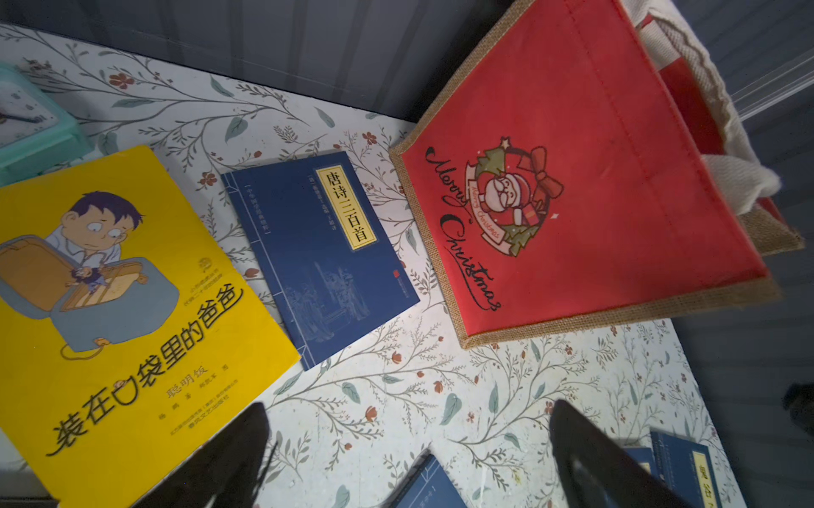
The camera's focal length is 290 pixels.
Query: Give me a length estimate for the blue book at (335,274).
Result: 18.3 cm
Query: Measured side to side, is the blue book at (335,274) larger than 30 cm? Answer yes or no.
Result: no
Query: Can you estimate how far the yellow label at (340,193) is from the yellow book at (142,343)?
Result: 20.1 cm
